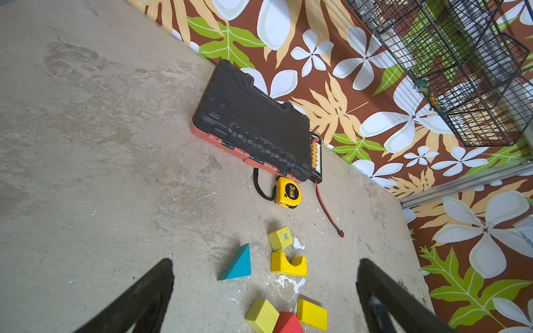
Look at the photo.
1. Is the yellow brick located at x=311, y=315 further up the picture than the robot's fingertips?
no
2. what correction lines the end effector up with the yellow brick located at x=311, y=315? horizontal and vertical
7.9 cm right, 26.0 cm down
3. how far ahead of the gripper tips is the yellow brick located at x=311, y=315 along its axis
11.0 cm
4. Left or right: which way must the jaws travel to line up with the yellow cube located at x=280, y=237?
right
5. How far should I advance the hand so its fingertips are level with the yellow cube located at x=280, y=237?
17.3 cm
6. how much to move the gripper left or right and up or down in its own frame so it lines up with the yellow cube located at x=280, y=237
2.9 cm right, 16.2 cm down
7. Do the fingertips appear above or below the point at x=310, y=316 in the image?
above
